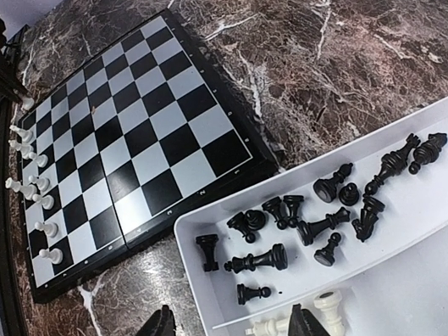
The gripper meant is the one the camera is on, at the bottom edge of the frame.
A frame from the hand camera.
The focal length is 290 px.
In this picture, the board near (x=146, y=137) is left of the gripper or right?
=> Should be left.
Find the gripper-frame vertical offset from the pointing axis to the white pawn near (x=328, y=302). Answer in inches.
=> You'd move 2.5 in down.
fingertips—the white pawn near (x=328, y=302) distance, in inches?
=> 4.2 in from the fingertips.
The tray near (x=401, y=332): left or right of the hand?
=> Confirmed: right.
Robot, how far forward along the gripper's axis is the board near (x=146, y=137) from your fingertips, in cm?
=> The board near (x=146, y=137): 19.2 cm.
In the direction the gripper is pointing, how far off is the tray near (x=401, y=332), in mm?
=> Looks like 36 mm.
